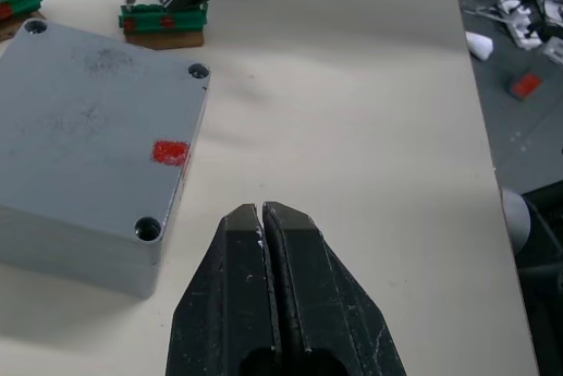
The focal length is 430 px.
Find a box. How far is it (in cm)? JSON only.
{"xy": [68, 196], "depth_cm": 12.4}
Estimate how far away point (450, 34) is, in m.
0.28
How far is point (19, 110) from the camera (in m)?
0.14
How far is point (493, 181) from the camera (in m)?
0.22
